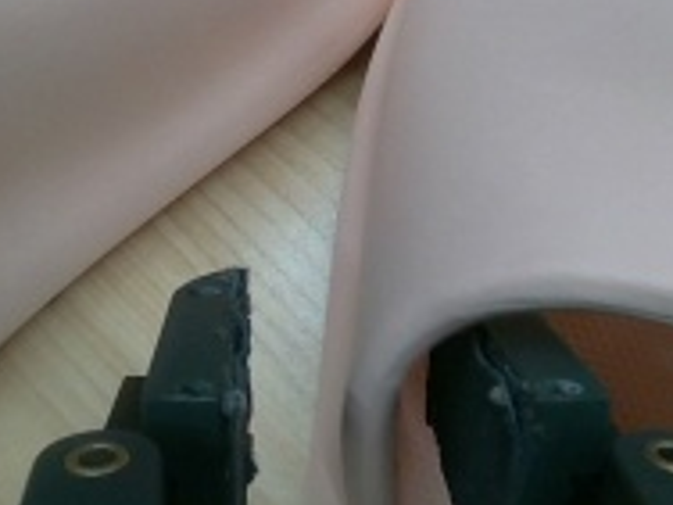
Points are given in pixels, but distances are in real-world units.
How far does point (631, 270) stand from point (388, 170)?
0.103ft

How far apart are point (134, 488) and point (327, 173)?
11.6 cm

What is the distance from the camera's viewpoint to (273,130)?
179 mm

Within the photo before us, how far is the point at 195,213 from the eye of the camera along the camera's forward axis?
0.170 meters

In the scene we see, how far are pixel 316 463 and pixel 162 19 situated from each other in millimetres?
85

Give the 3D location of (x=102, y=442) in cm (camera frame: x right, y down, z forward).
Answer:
(-2.2, 1.8, 7.2)

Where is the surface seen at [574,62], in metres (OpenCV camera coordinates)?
(0.028, -0.022, 0.096)

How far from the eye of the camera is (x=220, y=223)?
16.9cm

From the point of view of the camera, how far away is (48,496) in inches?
2.52

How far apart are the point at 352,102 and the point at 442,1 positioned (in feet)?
0.207

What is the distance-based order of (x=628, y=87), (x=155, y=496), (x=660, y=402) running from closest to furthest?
(x=155, y=496) → (x=628, y=87) → (x=660, y=402)

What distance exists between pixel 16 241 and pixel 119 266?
2.9cm

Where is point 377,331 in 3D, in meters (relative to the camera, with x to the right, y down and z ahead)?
(0.004, 0.008, 0.077)

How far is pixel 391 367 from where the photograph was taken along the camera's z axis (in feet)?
0.250

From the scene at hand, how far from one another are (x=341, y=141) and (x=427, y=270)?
0.103 metres

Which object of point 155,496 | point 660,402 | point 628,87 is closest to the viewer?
point 155,496

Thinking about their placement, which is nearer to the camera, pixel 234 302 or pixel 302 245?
pixel 234 302

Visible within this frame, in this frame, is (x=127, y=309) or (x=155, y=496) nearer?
(x=155, y=496)

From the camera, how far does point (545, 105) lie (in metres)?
0.090

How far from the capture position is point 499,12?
10.9 centimetres

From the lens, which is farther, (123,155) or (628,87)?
(123,155)

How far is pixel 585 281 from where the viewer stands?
0.235ft

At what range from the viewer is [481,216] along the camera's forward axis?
79 mm
